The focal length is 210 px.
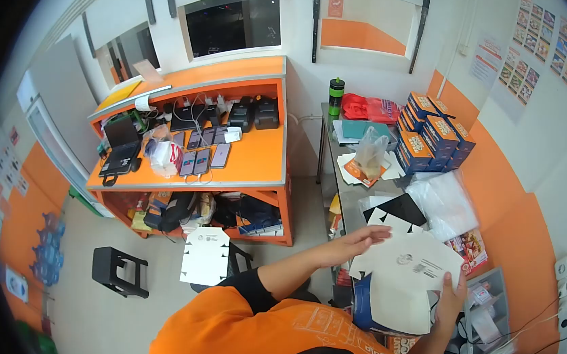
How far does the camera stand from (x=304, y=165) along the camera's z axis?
1.837 metres

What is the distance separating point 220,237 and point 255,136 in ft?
1.959

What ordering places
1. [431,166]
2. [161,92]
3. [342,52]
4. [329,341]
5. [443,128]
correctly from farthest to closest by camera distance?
[342,52] > [161,92] > [431,166] > [443,128] > [329,341]

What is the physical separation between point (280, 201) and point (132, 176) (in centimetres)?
88.3

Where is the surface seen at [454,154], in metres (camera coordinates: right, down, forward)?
(0.828, -0.115, 0.754)

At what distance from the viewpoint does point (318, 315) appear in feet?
0.894

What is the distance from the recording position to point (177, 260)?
4.503 feet

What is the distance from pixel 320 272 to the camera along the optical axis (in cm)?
130.5

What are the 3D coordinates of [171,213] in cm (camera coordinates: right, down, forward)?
(-79.4, 25.4, 130.1)

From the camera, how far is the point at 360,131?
3.395 feet

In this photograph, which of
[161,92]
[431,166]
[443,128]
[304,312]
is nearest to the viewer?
[304,312]

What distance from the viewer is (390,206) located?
2.463m

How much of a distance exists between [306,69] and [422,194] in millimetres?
949

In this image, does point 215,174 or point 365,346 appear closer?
point 365,346

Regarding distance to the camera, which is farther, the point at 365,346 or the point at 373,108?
the point at 373,108

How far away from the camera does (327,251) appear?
38.7cm

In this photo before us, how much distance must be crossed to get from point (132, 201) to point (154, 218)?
1.029 ft

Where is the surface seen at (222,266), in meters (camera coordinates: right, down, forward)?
(-0.336, 0.474, 1.003)

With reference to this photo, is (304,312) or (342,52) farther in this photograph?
(342,52)

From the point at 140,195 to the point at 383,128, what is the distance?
1.891 metres

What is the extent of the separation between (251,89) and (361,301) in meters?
1.249

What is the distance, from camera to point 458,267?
285 mm

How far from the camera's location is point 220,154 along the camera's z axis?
3.341 ft
